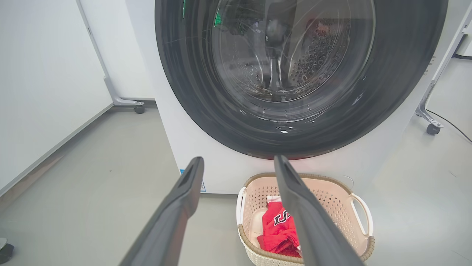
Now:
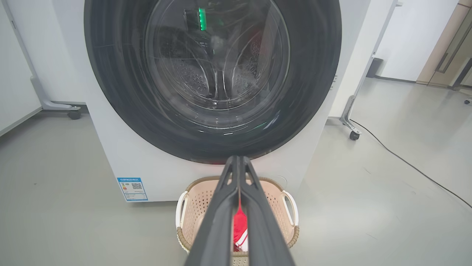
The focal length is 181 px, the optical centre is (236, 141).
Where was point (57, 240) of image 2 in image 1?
[130, 222]
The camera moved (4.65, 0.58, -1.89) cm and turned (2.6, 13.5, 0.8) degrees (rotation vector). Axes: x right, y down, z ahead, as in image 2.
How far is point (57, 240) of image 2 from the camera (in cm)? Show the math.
Same point in image 1: (130, 222)
Lens distortion: too large to triangulate
Depth by eye ≈ 40.4 cm
